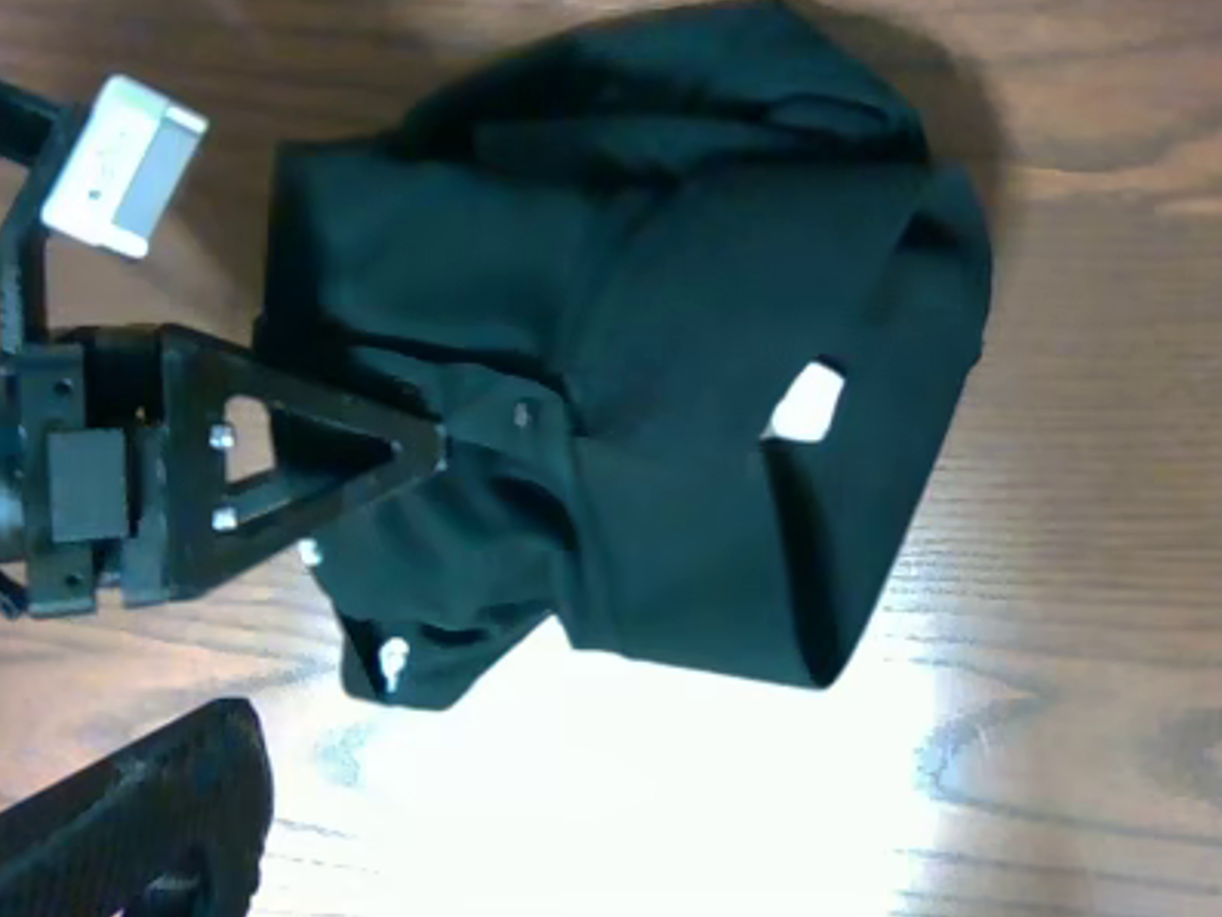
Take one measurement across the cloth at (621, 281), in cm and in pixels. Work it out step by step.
Real span ~ 21.8 cm
Edges: (607, 25), (643, 655)
Span in pixels = sqrt((643 - 607)**2 + (655 - 25)**2) = 631 px
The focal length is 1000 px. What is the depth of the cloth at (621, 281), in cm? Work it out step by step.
Distance = focal length * real span / span in pixels = 1000 * 21.8 / 631 = 34.5 cm
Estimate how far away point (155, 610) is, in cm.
40.2
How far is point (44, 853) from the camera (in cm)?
6.8
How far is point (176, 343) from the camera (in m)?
0.245
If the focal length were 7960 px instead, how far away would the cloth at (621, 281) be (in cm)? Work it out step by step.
Distance = focal length * real span / span in pixels = 7960 * 21.8 / 631 = 275.0 cm
